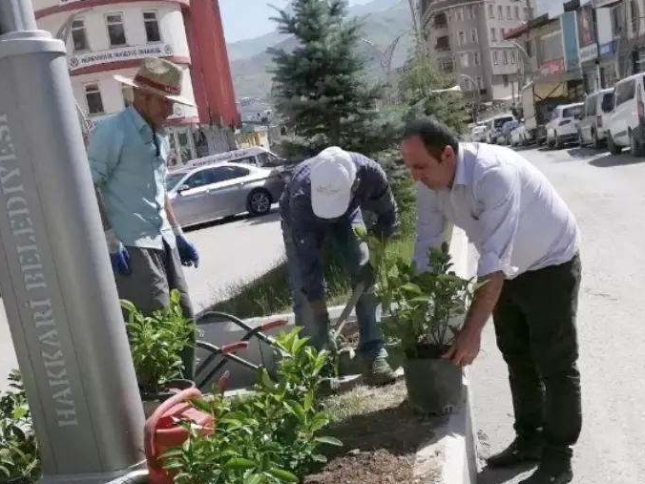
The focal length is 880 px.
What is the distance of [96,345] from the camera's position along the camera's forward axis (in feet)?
12.0

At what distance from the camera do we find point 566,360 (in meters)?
3.90

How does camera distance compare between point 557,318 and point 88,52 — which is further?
point 88,52

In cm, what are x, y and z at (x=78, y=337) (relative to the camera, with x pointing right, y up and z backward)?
(-101, -40, -364)

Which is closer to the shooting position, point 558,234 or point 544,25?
point 558,234

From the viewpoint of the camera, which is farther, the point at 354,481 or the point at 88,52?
the point at 88,52

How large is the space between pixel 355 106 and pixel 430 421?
27.6ft

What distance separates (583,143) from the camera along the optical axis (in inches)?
1200

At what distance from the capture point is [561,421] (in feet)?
12.8

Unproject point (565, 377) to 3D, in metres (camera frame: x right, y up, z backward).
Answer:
(1.10, -0.61, -3.92)

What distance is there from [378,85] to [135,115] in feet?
25.8

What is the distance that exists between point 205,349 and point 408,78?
1629cm

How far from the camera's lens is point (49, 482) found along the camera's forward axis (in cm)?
380

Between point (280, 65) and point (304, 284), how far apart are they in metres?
7.33

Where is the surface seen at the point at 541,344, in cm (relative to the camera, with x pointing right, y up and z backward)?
(98, -46, -391)

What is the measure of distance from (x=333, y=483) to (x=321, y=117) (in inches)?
356

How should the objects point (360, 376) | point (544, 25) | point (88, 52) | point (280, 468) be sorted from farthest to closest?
point (544, 25), point (88, 52), point (360, 376), point (280, 468)

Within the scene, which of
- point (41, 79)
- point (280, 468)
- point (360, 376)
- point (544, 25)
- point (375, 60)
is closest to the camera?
point (280, 468)

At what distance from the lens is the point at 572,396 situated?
3904mm

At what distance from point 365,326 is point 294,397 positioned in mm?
2141

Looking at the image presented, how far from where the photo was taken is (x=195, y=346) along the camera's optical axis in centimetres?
455

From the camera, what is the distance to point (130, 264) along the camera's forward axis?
4.77m

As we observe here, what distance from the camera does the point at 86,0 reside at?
1706 inches
